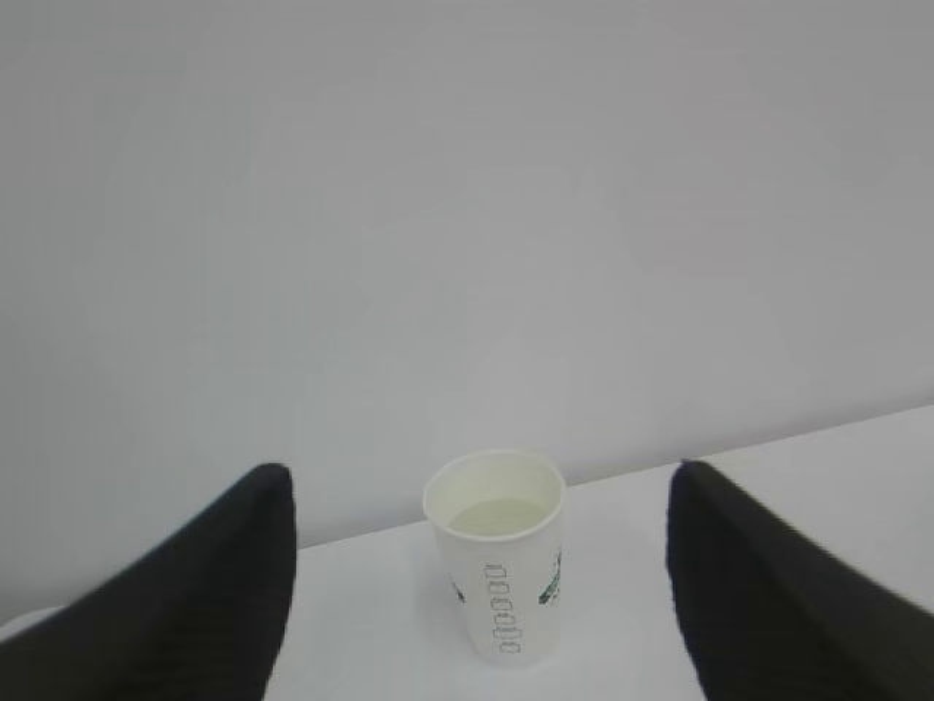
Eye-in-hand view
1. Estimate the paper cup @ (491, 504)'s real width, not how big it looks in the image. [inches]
~2.8 inches.
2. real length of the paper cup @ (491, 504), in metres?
~0.131 metres.
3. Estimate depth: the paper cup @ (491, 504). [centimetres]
~47.1 centimetres.
